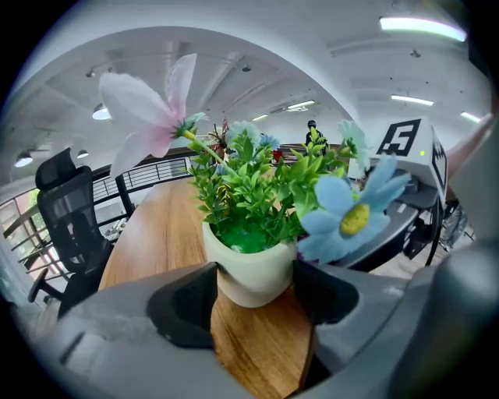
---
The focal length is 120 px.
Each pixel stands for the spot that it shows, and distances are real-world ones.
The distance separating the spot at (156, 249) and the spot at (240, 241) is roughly 18.6 cm.
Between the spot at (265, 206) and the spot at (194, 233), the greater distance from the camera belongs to the spot at (194, 233).
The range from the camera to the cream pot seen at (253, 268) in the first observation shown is 9.5 cm.
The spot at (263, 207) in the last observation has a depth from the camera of 10.7 cm.
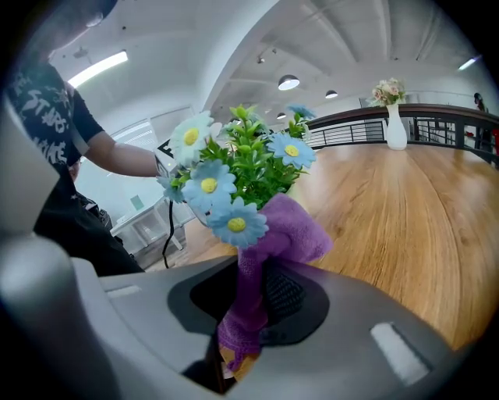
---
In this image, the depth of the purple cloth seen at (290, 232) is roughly 10.0 cm.
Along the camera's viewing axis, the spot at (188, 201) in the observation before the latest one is 38.1 cm out.
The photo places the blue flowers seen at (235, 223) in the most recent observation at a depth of 8.7 cm.
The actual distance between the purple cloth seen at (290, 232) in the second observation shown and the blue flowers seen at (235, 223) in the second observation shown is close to 5.1 cm.
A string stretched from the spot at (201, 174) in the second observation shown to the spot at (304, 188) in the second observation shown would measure 27.0 cm.
